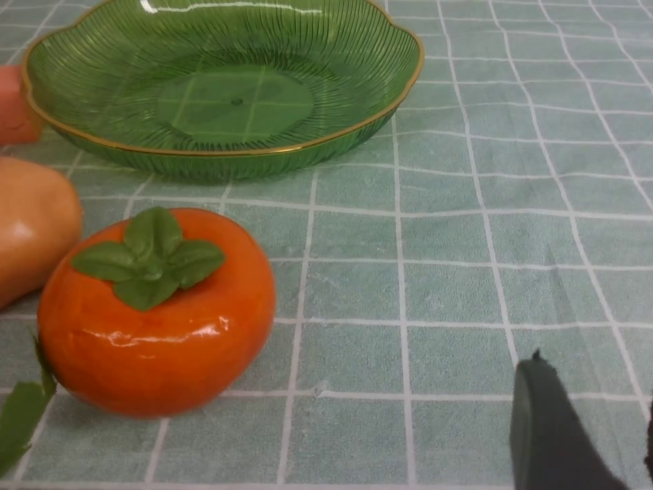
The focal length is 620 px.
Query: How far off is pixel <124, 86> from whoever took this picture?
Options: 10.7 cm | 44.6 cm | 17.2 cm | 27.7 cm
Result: 44.6 cm
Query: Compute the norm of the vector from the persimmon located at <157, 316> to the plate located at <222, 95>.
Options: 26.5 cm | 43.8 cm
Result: 26.5 cm
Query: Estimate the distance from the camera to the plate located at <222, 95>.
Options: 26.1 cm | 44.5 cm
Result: 44.5 cm
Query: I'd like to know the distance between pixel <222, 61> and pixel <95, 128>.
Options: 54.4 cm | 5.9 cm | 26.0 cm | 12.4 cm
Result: 12.4 cm
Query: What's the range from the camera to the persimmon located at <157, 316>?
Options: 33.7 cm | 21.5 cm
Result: 21.5 cm
